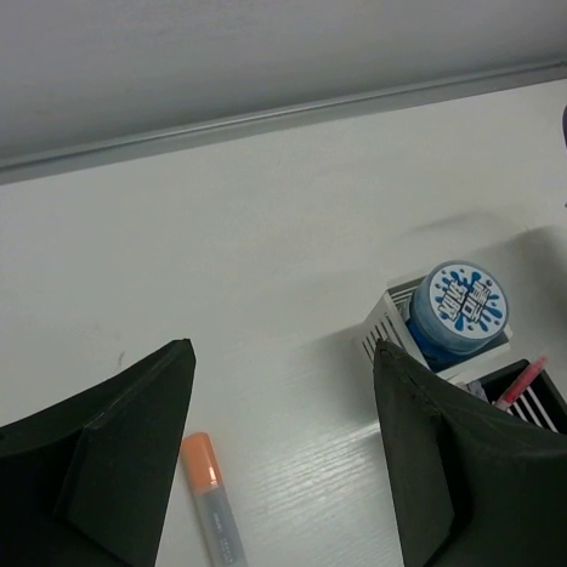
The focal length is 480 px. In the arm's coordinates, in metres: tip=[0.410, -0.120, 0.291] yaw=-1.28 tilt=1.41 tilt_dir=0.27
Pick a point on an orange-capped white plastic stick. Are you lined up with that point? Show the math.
Orange-capped white plastic stick: pixel (197, 454)
Spot straight below the gripper: (241, 489)
Gap right in the picture ~ -0.037 m
Gap up in the picture ~ 0.023 m
Picture right, in the arm's axes = (cos(yaw), sin(yaw)) = (cos(-1.28), sin(-1.28)) = (0.287, -0.958)
Picture up, in the arm's axes = (-sin(yaw), cos(yaw)) = (0.958, 0.287)
Move = gap right * picture right + gap up * picture up = -0.037 * (0.287, -0.958) + 0.023 * (0.958, 0.287) = (0.011, 0.042) m
Target = tip + move = (0.410, -0.120) + (0.011, 0.042) = (0.421, -0.078) m
Length of the move = sqrt(0.011**2 + 0.042**2) = 0.043 m
Lined up (within 0.02 m)? 0.043 >= 0.02, so no
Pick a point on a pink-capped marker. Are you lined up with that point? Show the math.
Pink-capped marker: pixel (534, 369)
Spot straight below the gripper: (241, 489)
Gap right in the picture ~ 0.209 m
Gap up in the picture ~ 0.070 m
Picture right, in the arm's axes = (cos(yaw), sin(yaw)) = (cos(-1.28), sin(-1.28)) = (0.287, -0.958)
Picture up, in the arm's axes = (-sin(yaw), cos(yaw)) = (0.958, 0.287)
Move = gap right * picture right + gap up * picture up = 0.209 * (0.287, -0.958) + 0.070 * (0.958, 0.287) = (0.127, -0.180) m
Target = tip + move = (0.410, -0.120) + (0.127, -0.180) = (0.537, -0.300) m
Length of the move = sqrt(0.127**2 + (-0.180)**2) = 0.220 m
Lined up (within 0.02 m)? 0.220 >= 0.02, so no
